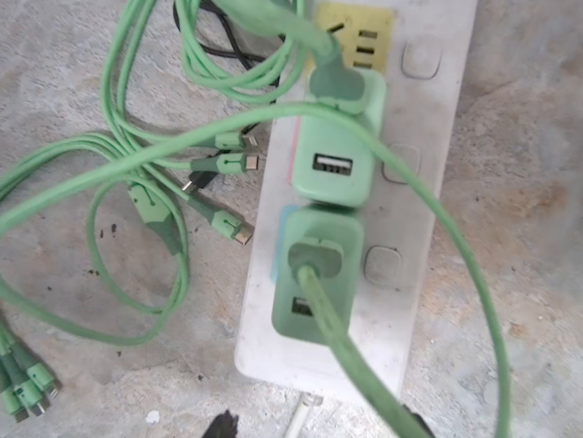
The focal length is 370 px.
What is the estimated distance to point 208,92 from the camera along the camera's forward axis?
0.205 m

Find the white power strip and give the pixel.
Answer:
(409, 230)

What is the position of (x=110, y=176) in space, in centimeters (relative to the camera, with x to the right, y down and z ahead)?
(-10.1, -2.2, 21.6)

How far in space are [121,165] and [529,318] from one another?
0.732 feet

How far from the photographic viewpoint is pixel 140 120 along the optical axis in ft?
0.704

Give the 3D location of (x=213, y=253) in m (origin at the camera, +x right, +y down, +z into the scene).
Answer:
(-0.042, 0.019, 0.207)

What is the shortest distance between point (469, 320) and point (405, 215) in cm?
6.7

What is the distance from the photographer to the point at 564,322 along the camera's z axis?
168mm

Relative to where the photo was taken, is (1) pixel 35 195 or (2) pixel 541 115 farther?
(1) pixel 35 195

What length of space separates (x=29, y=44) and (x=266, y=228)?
0.182 meters

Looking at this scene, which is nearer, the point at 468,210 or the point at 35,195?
the point at 468,210

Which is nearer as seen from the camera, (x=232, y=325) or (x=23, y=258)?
(x=232, y=325)

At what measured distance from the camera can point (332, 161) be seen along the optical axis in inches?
4.64

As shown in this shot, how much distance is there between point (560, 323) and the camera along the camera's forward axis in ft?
0.553

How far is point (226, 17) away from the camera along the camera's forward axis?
20.2 cm

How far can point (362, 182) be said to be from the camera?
113 millimetres

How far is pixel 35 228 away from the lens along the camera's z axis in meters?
0.230

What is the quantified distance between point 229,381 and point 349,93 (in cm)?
16.2
